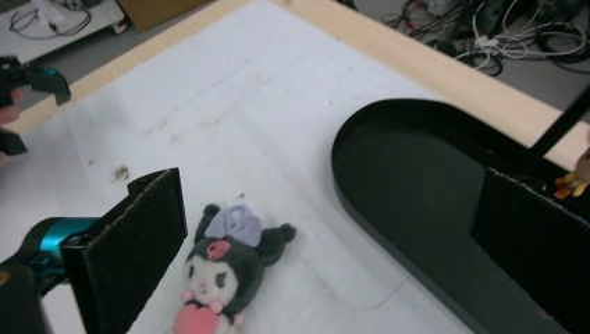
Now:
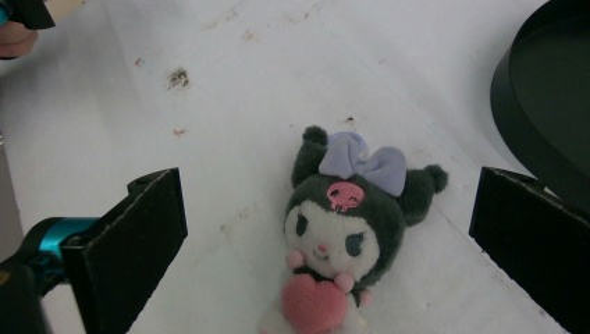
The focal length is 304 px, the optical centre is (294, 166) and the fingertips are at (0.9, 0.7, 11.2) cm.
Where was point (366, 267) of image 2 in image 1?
[229, 295]
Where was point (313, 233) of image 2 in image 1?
[196, 276]
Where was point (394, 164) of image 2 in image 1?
[251, 226]
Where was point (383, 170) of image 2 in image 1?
[244, 230]
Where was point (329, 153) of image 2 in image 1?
[212, 223]
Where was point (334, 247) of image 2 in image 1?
[208, 284]
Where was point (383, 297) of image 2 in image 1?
[259, 318]
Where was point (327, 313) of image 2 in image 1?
[201, 328]
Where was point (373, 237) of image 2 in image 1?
[232, 274]
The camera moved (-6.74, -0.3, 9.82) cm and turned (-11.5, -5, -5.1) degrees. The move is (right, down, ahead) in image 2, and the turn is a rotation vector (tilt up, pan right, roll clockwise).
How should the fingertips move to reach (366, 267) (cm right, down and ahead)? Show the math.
In image 1: (229, 295)
Lens distortion: small
Without the rotation = (229, 295) rotated by (11.5, 5, 5.1) degrees = (252, 222)
Parallax in x = 252 - 366 = -114 px
Pixels from centre = 252 - 294 = -42 px
Depth = (focal length * move right - pixels from centre * move ahead) / parallax = (304 * (-6.74) - (-42) * 9.82) / (-114) = (-2048.96 - (-412.44)) / (-114) = -1636.52 / (-114) = 14.4 cm
Right of the camera = (x - centre x) * depth / focal length = (366 - 294) * 14.4 / 304 = 3.4 cm
Down from the camera = (y - centre y) * depth / focal length = (267 - 166) * 14.4 / 304 = 4.8 cm
From the fingertips = (right, down, depth) - fingertips = (3.4, 4.8, 14.4) - (0.9, 0.7, 11.2) = (2.5, 4.1, 3.2) cm
Between the fingers? no
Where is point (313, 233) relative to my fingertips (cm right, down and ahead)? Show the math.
In image 1: (196, 276)
Lens distortion: small
Without the rotation = (196, 276) rotated by (11.5, 5, 5.1) degrees = (222, 202)
Parallax in x = 222 - 313 = -91 px
Pixels from centre = 222 - 294 = -72 px
Depth = (focal length * move right - pixels from centre * move ahead) / parallax = (304 * (-6.74) - (-72) * 9.82) / (-91) = (-2048.96 - (-707.04)) / (-91) = -1341.92 / (-91) = 14.7 cm
Right of the camera = (x - centre x) * depth / focal length = (313 - 294) * 14.7 / 304 = 0.9 cm
Down from the camera = (y - centre y) * depth / focal length = (233 - 166) * 14.7 / 304 = 3.2 cm
From the fingertips = (right, down, depth) - fingertips = (0.9, 3.2, 14.7) - (0.9, 0.7, 11.2) = (0.0, 2.5, 3.5) cm
Between the fingers? no
